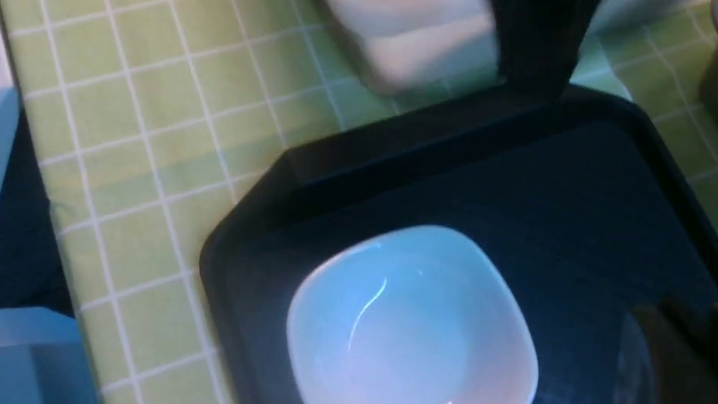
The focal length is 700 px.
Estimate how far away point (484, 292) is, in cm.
41.1
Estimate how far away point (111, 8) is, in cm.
47.0
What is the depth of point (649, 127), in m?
0.47
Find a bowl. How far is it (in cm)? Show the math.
Pixel: (411, 346)
Edge pixels: (287, 332), (528, 332)
Size in pixels = 528 - 287 = 241 px
True size: about 13.5 cm
Distance = focal length * true size / size in pixels = 700 * 13.5 / 241 = 39.2 cm
